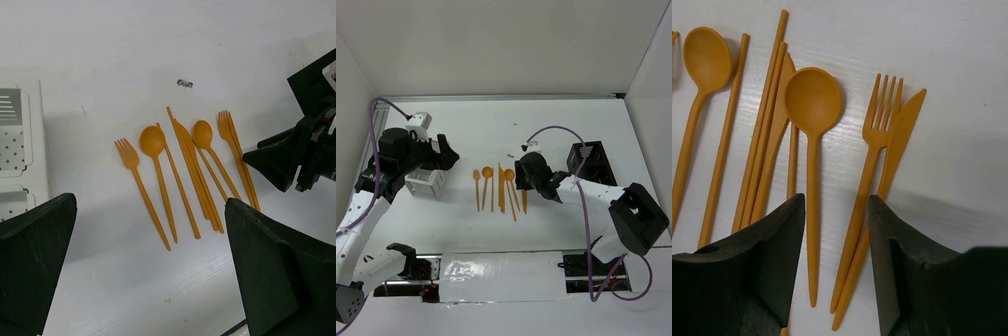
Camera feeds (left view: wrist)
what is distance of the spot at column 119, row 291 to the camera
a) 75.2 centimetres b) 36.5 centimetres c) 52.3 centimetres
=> b
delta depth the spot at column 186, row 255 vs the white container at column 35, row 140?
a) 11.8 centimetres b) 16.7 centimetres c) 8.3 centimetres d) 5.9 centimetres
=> b
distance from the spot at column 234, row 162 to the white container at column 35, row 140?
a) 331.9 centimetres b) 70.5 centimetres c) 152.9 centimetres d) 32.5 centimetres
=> d
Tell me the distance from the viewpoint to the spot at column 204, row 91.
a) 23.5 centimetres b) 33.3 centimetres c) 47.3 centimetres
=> c
